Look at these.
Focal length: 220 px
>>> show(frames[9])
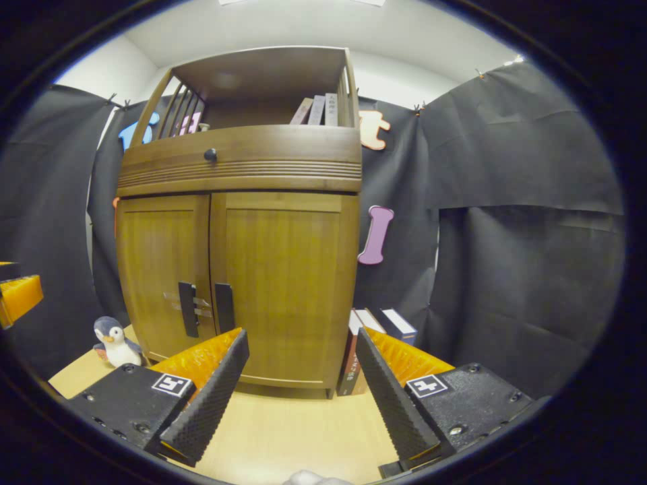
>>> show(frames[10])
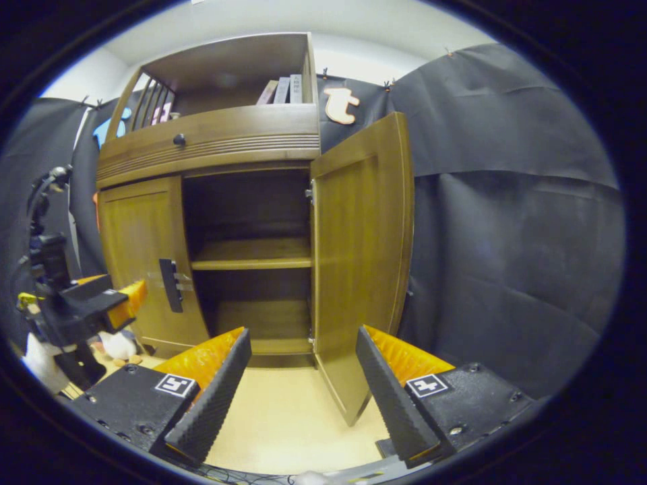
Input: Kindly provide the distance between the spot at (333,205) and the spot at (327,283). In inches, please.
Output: ~6.4 inches
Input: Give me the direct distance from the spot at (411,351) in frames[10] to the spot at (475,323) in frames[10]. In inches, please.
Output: roughly 31.2 inches
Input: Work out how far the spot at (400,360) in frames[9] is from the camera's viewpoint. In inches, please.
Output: Roughly 3.7 inches.
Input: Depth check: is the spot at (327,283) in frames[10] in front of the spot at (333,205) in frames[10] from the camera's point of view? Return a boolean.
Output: false
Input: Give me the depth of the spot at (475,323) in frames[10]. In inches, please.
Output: The spot at (475,323) in frames[10] sits about 24.3 inches away.
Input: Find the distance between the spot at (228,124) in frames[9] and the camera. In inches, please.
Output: The camera is 27.8 inches from the spot at (228,124) in frames[9].
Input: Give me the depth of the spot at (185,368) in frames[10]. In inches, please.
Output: Around 3.0 inches.
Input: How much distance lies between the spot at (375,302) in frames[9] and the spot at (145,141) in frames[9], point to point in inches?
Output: Approximately 56.1 inches.
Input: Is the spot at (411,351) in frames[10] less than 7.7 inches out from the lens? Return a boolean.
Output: true
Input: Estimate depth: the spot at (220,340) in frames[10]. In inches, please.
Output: The depth is 4.5 inches.
